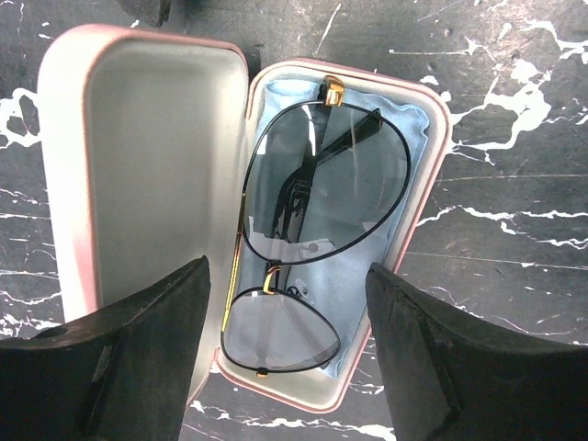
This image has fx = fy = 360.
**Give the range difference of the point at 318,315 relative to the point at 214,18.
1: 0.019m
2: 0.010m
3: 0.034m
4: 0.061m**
3

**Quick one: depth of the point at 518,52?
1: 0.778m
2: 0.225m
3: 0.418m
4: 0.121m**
4

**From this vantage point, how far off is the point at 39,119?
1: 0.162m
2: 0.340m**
1

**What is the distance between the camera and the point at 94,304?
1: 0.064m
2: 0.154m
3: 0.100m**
3

